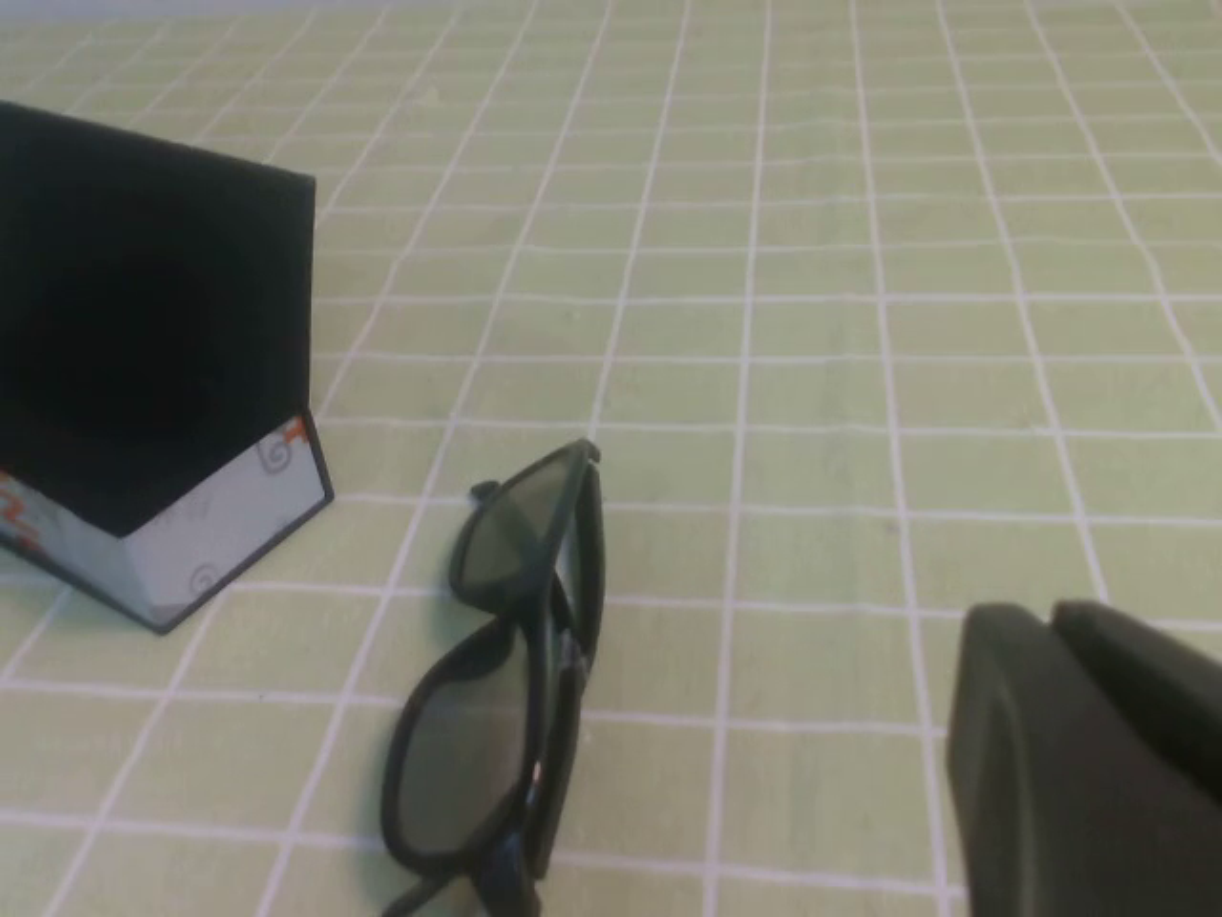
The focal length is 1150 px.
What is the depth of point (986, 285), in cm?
45.6
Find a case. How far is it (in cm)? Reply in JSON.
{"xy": [155, 423], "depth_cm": 34.9}
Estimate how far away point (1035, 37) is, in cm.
65.3
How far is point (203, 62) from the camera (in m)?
0.732
